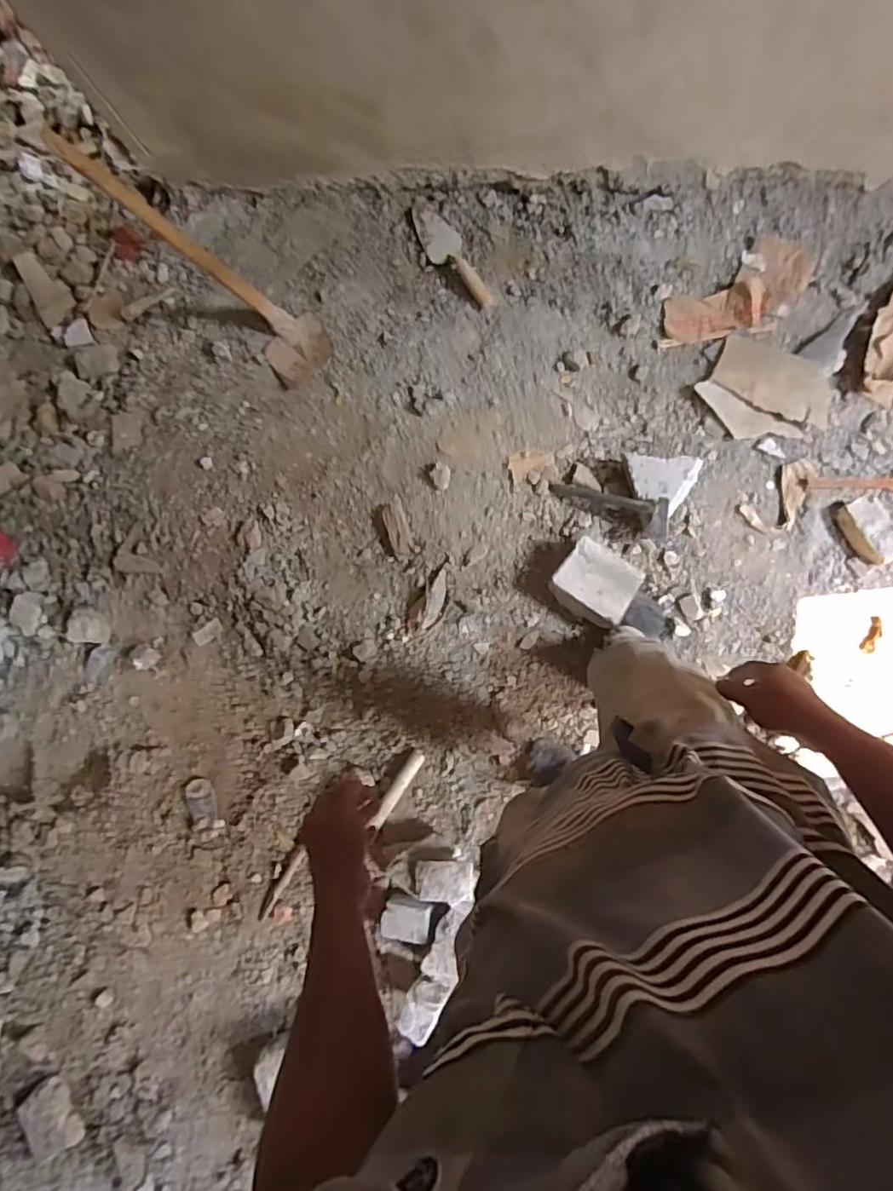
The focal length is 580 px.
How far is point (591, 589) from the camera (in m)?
1.206
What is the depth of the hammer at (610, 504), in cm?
128.4
